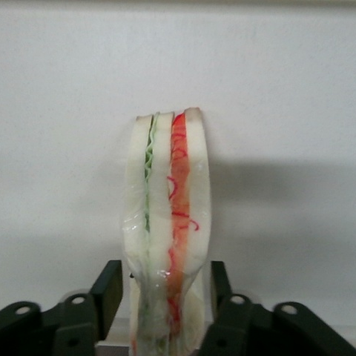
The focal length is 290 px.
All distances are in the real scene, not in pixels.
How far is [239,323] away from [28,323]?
0.244ft

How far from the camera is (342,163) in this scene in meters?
0.207

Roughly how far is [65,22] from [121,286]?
0.175m

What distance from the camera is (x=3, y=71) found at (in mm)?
206

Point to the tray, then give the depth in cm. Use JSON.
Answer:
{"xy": [320, 89], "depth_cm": 19.7}

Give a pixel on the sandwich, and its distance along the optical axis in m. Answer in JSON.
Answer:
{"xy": [169, 186], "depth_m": 0.155}

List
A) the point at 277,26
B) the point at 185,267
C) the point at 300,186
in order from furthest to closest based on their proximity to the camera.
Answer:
the point at 300,186 → the point at 277,26 → the point at 185,267

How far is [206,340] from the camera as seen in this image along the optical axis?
85 millimetres

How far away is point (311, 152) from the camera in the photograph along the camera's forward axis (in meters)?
0.207

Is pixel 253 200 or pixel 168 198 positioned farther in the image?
pixel 253 200

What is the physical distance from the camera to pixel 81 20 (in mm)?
196

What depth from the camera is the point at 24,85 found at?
207 mm

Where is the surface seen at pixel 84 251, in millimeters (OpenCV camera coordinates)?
(-76, 60, 234)

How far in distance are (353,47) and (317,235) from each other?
137 millimetres

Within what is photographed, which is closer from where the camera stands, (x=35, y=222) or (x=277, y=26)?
(x=277, y=26)

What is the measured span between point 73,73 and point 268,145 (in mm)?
147

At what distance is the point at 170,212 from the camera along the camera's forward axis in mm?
151

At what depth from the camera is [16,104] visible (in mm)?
211

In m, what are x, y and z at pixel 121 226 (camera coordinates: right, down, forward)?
(-0.030, 0.026, 0.155)
